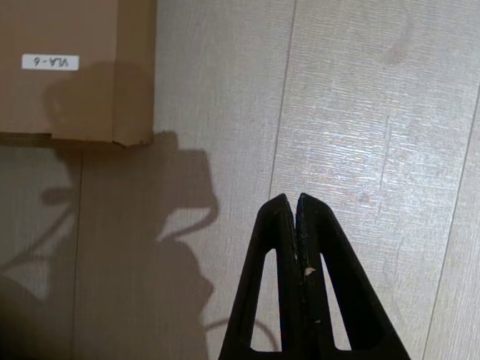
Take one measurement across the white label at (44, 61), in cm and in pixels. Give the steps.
True size ≈ 4.1 cm
Endpoints: (21, 61), (78, 63)
Size in the image = √((78 − 21)² + (63 − 61)²) = 57 px
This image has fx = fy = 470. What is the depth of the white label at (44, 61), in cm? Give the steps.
Distance = focal length × true size ÷ size in the image = 470 × 4.1 ÷ 57 = 33.8 cm
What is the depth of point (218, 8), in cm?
45.5
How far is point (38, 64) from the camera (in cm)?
32.5
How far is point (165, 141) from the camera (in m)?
0.482
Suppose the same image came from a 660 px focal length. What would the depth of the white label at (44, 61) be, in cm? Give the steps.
Distance = focal length × true size ÷ size in the image = 660 × 4.1 ÷ 57 = 47.5 cm
